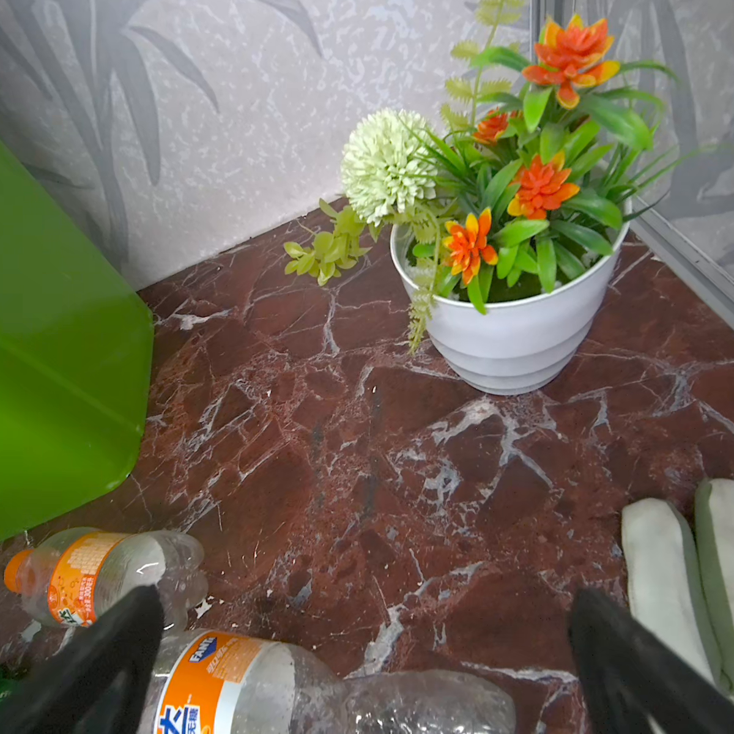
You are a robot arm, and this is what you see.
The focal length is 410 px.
Where is the flower pot seen at x=507, y=350 left-right relative to the gripper fingers, and how far?
right: 87 mm
which way to nudge the arm for the orange cap seen at x=14, y=567, left or right
left
